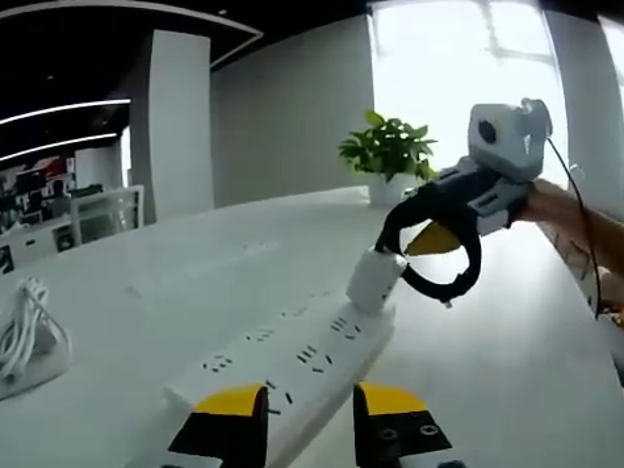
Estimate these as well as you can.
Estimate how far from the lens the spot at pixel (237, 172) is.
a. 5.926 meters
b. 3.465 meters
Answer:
b.
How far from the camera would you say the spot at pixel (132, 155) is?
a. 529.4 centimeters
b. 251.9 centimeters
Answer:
b.
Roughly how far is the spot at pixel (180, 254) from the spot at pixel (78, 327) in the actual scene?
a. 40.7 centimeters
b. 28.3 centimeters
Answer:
b.
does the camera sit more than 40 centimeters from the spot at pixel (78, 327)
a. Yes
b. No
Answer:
b.
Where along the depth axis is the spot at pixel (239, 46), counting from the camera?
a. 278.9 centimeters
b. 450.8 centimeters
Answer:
a.
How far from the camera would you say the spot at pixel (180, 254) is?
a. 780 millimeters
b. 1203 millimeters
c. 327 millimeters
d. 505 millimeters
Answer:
d.
